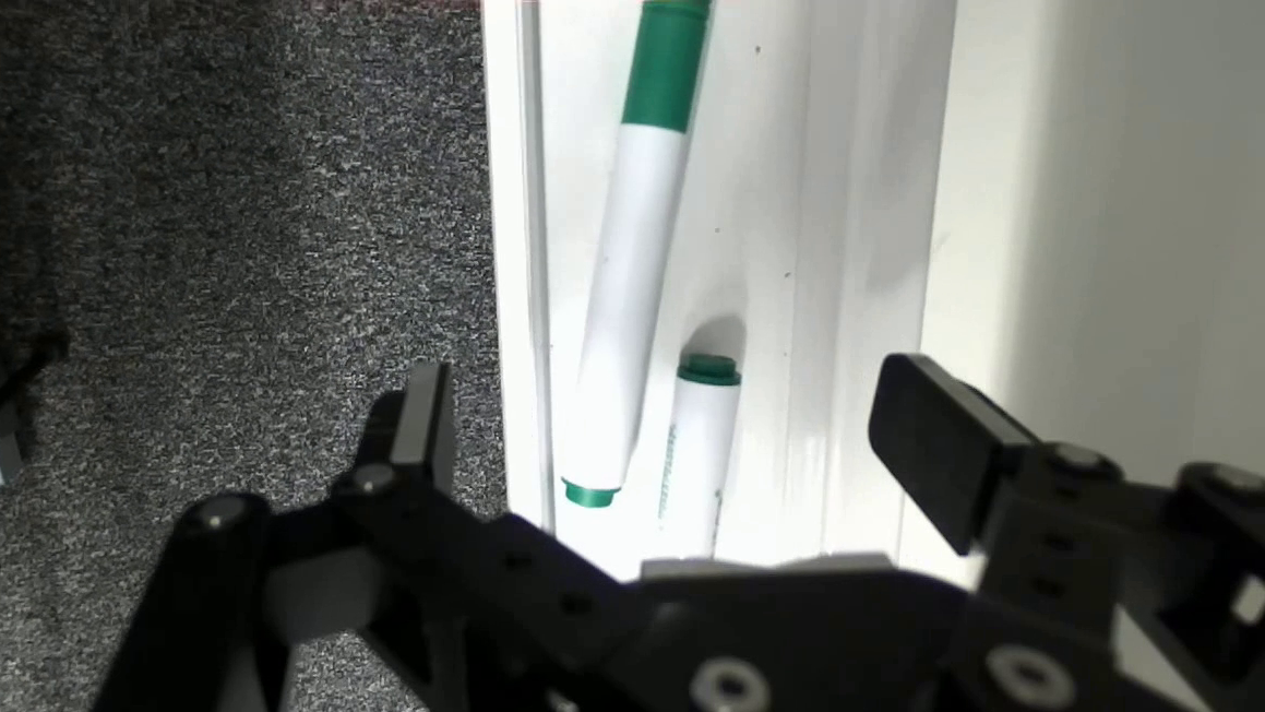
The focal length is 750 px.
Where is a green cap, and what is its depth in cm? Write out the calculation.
Pixel: (709, 369)
Edges: (679, 366), (737, 372)
Apparent span = sqrt((737 - 679)^2 + (372 - 366)^2) = 58 px
Actual span: about 1.5 cm
Depth = focal length * actual span / apparent span = 750 * 1.5 / 58 = 19.4 cm
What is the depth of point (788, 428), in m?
0.213
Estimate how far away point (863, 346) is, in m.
0.199
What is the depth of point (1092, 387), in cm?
43.3
